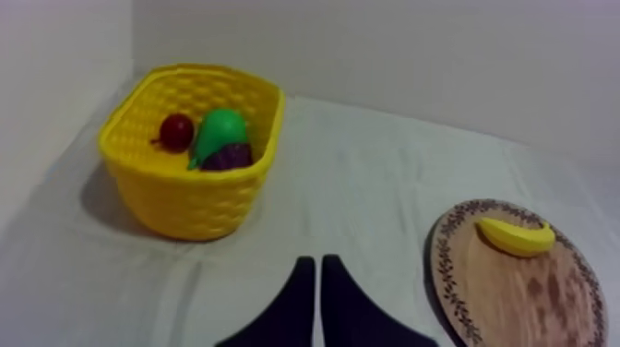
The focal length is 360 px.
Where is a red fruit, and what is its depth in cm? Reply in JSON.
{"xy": [175, 130], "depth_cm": 44.9}
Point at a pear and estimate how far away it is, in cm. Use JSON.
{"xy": [219, 135], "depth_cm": 43.4}
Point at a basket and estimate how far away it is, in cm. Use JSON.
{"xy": [194, 189], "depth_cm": 30.0}
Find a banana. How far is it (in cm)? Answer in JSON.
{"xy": [515, 235], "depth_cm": 40.8}
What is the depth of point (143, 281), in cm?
31.7
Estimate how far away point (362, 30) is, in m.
0.593
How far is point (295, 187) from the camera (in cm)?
46.9
